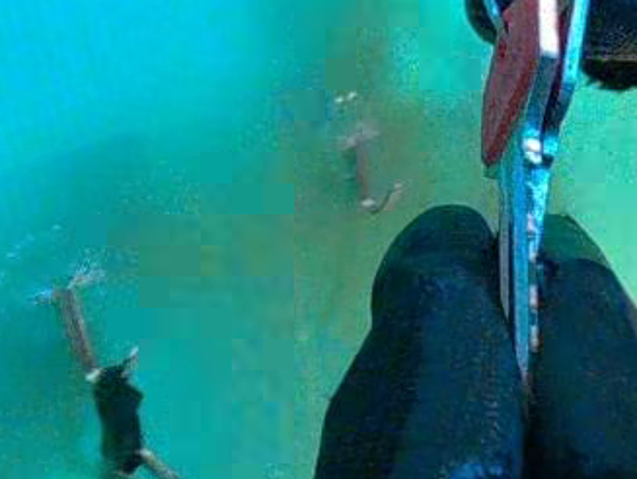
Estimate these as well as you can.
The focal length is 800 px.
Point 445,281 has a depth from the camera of 74 mm.
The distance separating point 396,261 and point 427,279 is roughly 8 mm.
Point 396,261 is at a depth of 83 mm.
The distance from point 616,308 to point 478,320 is 13 mm.
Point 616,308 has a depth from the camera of 70 mm.
